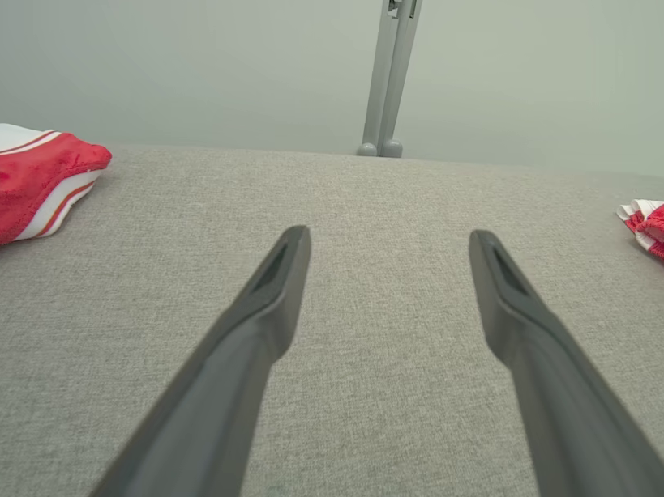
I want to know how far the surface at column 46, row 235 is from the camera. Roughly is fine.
approx. 26 cm
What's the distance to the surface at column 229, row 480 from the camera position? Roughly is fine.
approx. 7 cm
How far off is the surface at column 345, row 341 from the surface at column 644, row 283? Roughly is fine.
approx. 25 cm
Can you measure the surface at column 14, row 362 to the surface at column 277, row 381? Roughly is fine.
approx. 12 cm
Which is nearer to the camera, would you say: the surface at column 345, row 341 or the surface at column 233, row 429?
the surface at column 233, row 429
